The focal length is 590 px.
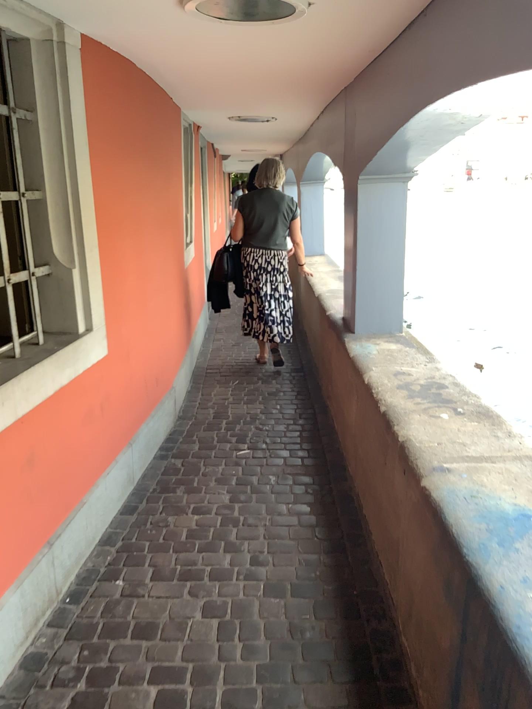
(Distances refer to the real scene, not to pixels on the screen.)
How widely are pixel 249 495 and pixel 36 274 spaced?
1.40 m

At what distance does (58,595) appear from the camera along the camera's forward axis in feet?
6.94

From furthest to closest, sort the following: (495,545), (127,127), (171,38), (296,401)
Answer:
(296,401) → (127,127) → (171,38) → (495,545)

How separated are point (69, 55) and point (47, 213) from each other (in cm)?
56

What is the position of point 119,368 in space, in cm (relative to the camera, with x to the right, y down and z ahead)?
(-67, 10, 274)

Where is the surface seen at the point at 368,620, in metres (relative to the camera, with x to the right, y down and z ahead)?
(0.35, 0.93, 2.01)

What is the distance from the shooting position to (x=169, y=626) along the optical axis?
6.52 feet

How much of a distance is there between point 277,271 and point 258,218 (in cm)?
43

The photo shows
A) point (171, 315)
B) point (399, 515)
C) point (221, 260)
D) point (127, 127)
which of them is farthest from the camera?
point (221, 260)

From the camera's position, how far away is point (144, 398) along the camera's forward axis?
3.15 m

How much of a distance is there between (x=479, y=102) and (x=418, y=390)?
109cm

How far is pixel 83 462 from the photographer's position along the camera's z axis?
92.7 inches

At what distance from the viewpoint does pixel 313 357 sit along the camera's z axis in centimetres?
463

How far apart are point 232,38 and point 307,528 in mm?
1998

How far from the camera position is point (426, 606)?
1653 mm

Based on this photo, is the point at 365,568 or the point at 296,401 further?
the point at 296,401

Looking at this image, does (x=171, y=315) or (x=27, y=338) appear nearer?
(x=27, y=338)

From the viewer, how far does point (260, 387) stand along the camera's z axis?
14.0 ft

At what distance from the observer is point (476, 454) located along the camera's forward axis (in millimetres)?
1845

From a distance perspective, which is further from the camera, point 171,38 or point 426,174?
point 426,174

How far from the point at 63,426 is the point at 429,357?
5.53ft

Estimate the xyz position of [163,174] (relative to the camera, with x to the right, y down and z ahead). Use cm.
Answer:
(-58, -98, 337)

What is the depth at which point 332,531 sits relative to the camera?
2.51m
